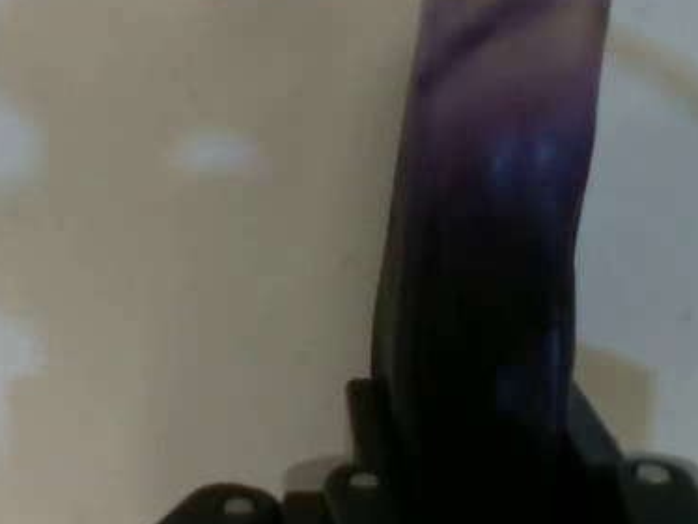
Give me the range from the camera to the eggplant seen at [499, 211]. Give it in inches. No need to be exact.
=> 6 inches
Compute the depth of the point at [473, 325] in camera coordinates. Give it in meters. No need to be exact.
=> 0.15 meters
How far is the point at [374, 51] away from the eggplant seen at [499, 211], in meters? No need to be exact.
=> 0.09 meters
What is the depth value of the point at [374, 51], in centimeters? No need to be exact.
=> 23 centimeters
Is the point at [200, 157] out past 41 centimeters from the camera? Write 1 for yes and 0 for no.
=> 0
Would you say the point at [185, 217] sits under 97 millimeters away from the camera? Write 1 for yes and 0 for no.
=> 0
